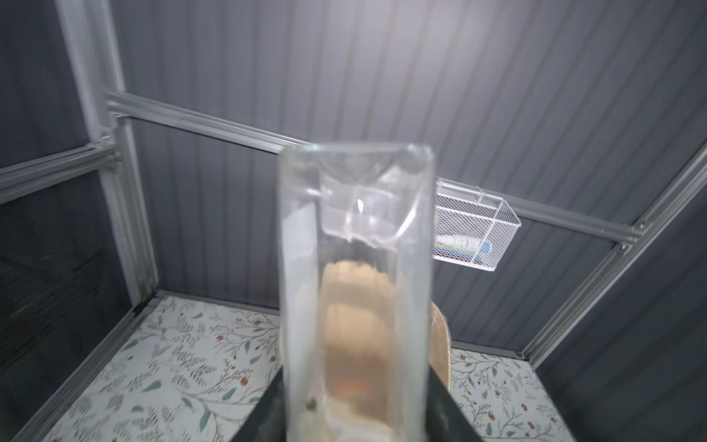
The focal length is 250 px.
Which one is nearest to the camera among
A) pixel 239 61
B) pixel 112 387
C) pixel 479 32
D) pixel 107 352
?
pixel 479 32

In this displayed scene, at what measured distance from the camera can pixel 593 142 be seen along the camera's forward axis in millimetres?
512

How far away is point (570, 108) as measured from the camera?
0.482 m

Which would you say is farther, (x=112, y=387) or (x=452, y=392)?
(x=452, y=392)

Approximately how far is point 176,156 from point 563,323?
3.646ft

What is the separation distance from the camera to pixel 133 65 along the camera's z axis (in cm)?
45.7

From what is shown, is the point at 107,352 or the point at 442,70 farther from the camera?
the point at 107,352

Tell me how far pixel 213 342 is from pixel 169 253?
0.816 ft

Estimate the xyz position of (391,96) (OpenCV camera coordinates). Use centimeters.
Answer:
(7.2, -22.3, 47.6)

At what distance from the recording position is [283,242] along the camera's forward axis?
70 millimetres

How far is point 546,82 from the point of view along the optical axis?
18.14 inches

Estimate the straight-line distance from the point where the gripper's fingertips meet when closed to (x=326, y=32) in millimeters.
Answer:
494

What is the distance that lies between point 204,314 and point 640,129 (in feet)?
3.498

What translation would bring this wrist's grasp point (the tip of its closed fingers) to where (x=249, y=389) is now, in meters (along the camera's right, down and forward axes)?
(-0.228, 0.293, 0.450)

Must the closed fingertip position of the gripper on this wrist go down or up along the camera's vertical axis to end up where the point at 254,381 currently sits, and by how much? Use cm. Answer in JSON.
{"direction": "down", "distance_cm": 28.6}

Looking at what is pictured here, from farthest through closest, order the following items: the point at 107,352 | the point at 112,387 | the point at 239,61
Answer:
1. the point at 107,352
2. the point at 112,387
3. the point at 239,61

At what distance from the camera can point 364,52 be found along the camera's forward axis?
1.456 feet

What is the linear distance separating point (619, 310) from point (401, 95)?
0.738 meters

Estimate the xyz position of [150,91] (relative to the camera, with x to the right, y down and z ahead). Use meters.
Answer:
(-0.393, -0.233, 0.478)

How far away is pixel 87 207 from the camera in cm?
49.2

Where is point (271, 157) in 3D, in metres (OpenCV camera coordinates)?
(-0.177, -0.129, 0.534)

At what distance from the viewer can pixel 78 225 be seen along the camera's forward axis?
1.582 ft

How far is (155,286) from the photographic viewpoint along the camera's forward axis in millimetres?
701

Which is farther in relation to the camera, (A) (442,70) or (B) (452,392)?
(B) (452,392)

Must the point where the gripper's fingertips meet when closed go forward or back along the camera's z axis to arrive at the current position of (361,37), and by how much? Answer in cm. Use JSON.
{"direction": "forward", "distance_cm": 34.0}

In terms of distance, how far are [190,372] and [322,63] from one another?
0.657 metres

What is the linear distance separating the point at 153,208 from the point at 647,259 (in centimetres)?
118.3
